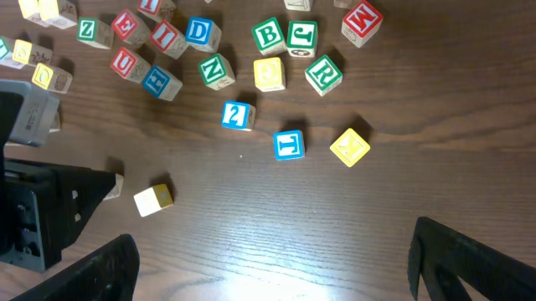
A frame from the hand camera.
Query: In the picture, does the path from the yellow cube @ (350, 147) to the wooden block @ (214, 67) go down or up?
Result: up
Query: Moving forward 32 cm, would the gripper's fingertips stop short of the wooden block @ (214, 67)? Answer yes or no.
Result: no
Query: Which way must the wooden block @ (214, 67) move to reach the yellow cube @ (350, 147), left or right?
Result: right
